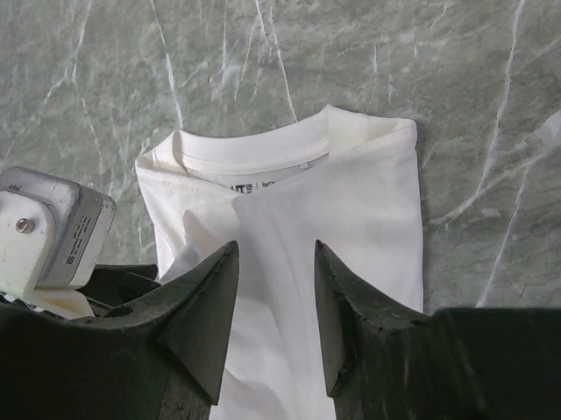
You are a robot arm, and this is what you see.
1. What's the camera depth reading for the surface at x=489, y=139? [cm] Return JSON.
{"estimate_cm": 19.6}
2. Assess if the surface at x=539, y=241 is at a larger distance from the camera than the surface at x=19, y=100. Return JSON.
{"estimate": false}
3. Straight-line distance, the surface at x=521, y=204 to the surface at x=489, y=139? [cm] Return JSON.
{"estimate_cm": 4.1}
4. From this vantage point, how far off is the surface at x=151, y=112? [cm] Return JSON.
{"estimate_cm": 32.0}
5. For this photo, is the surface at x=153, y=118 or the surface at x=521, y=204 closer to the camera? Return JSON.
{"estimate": "surface at x=521, y=204"}
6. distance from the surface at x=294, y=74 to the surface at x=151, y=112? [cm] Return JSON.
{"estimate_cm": 15.1}
